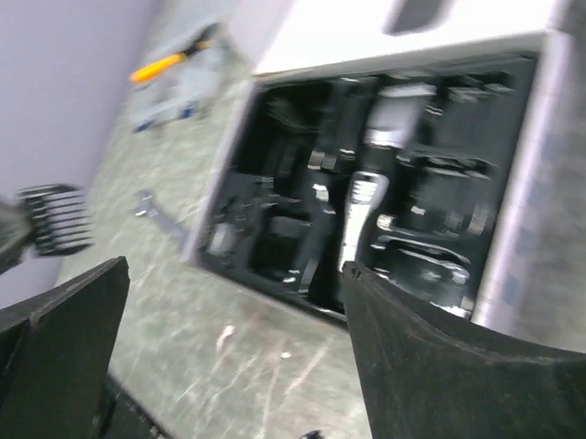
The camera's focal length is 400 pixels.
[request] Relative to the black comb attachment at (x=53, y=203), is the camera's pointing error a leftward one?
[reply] no
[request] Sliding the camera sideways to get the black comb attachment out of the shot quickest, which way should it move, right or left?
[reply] right
